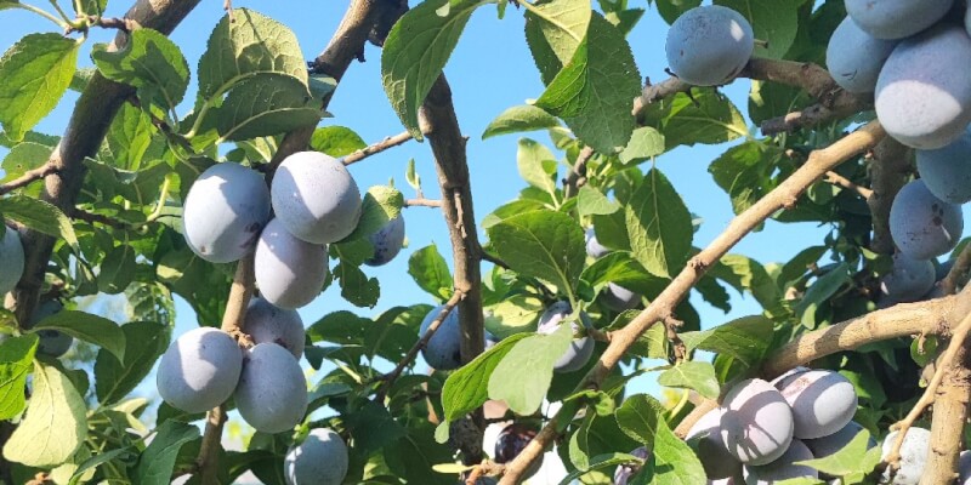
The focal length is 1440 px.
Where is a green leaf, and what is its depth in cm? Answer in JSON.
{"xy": [266, 108], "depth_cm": 62.7}
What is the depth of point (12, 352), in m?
0.656
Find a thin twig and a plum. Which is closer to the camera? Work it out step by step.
Thin twig: at (378, 148), depth ≈ 72.9 cm
Plum: at (225, 212), depth ≈ 61.0 cm
Compare the depths: 61.0 < 72.9
Closer to the camera: plum
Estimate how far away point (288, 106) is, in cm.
62.7
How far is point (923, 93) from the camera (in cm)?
52.3
